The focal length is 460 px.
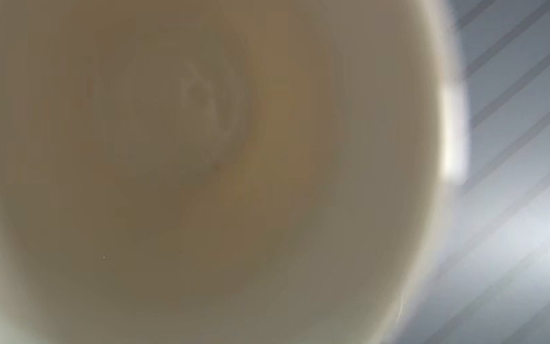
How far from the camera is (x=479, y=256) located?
0.769 m

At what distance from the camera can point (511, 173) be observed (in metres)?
0.785

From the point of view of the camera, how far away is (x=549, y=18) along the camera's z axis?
0.813 m

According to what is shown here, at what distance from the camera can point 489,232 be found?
0.774m

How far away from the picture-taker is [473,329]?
0.760 m

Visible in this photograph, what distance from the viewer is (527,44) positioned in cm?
80.5
